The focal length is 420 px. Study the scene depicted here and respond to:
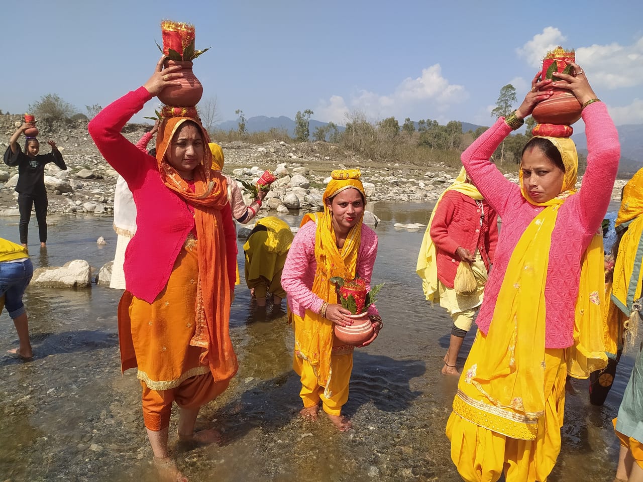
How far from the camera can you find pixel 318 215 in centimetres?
307

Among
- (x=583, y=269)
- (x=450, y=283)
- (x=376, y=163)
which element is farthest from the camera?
(x=376, y=163)

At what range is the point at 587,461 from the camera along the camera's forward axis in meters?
3.04

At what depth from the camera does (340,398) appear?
10.7 ft

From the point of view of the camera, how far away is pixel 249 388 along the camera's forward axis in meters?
3.86

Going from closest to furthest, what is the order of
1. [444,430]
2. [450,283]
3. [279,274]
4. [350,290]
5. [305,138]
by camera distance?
[350,290]
[444,430]
[450,283]
[279,274]
[305,138]

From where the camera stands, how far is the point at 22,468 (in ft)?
8.89

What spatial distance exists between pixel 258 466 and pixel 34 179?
7411 mm

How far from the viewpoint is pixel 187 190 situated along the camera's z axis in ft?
8.05

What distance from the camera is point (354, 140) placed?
36.8 metres

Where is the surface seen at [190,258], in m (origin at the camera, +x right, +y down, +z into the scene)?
(-0.77, 0.10, 2.49)

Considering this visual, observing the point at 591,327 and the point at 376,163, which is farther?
the point at 376,163

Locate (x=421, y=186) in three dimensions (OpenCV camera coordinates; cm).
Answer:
(545, -298, 2308)

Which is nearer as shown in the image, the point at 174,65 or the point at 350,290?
the point at 174,65

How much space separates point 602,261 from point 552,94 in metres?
0.87

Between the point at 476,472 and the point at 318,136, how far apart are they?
4631cm

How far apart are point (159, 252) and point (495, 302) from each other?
6.14 ft

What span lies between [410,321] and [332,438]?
2.74 m

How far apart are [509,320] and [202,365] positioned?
182cm

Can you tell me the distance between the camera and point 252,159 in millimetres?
25500

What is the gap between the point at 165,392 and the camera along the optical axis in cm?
251

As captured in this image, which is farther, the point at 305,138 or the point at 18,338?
the point at 305,138

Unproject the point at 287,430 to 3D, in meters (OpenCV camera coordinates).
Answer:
(-0.26, 1.46, 3.25)
